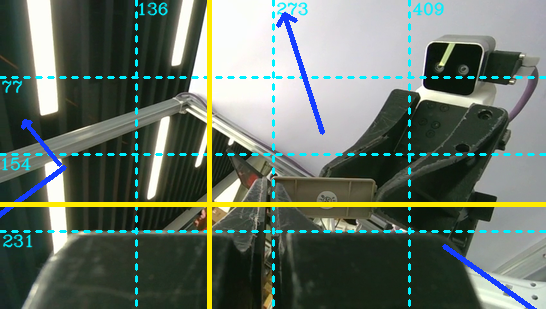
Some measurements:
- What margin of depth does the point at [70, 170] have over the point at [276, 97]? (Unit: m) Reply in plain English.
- Depth-wise, the point at [70, 170] exceeds the point at [276, 97] by 1.46m.
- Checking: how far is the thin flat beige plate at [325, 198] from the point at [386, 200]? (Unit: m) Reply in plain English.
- The distance from the thin flat beige plate at [325, 198] to the point at [386, 200] is 0.03m.
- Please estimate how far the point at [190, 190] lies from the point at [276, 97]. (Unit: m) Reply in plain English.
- Taking depth into account, the point at [190, 190] and the point at [276, 97] are 3.64m apart.
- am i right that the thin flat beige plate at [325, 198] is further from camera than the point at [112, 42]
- No.
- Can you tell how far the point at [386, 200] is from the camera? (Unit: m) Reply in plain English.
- Seen from the camera, the point at [386, 200] lies at a depth of 0.15m.
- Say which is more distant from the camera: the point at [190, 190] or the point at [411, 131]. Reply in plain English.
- Of the point at [190, 190] and the point at [411, 131], the more distant from the viewpoint is the point at [190, 190].
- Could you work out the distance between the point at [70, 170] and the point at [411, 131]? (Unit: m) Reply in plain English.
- From the point at [70, 170] to the point at [411, 131] it is 2.59m.
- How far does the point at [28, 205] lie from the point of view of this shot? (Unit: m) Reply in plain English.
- In this image, the depth of the point at [28, 205] is roughly 1.96m.
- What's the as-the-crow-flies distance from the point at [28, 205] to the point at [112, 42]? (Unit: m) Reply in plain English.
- Between the point at [28, 205] and the point at [112, 42], the distance is 1.30m.
